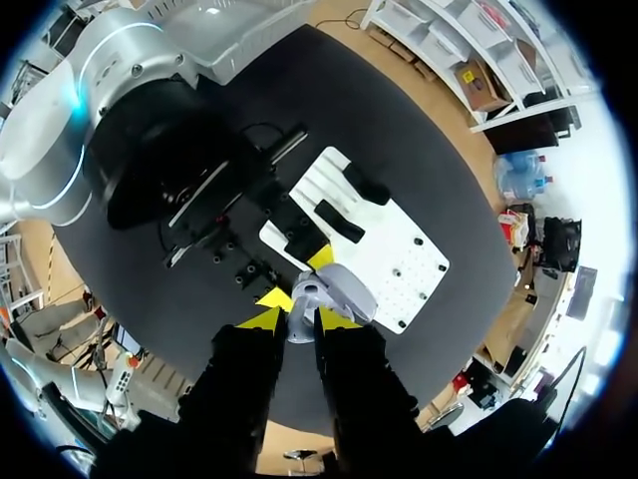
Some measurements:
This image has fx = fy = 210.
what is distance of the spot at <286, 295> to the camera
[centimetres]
Its depth is about 13.6 cm.
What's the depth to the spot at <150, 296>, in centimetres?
26.0 cm, roughly.
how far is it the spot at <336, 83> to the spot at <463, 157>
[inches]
55.9 in or so.
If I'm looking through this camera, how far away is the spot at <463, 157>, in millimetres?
I'd say 1138 mm.
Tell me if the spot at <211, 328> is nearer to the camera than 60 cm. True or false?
true
